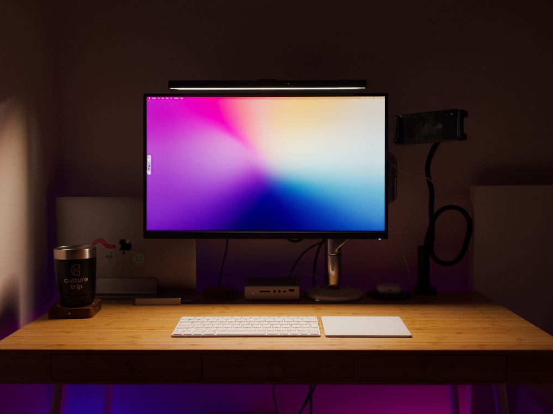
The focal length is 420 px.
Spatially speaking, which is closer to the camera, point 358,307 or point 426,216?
point 358,307

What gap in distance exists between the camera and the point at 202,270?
1.57m

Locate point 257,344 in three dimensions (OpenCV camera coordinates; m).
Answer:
(-0.04, 0.31, 0.94)

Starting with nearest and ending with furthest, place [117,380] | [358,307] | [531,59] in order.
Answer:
1. [117,380]
2. [358,307]
3. [531,59]

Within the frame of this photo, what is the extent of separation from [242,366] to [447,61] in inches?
49.4

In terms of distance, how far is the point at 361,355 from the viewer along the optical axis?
914 mm

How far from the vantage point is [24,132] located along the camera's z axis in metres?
1.32

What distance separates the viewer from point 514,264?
1.44 m

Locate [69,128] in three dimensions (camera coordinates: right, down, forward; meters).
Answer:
(-0.76, -0.29, 1.54)

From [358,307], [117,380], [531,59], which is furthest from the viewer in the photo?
[531,59]

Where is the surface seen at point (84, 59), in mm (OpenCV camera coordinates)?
(-699, -538, 1526)

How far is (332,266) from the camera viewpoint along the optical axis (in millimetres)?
1356

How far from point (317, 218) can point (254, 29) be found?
2.46ft

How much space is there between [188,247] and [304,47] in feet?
2.71

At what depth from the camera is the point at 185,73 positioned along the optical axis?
1.52m

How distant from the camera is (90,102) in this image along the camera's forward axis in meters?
1.54

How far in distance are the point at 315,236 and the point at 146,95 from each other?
662mm

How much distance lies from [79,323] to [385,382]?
2.59 ft

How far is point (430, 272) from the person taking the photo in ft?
5.09

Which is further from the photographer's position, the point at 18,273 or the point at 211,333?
the point at 18,273

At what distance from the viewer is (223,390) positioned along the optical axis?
1578 millimetres

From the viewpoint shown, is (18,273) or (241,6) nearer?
(18,273)

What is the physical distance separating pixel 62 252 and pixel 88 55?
797 millimetres
